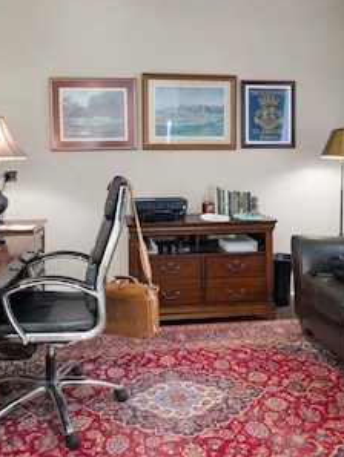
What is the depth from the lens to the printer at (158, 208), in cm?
316.6
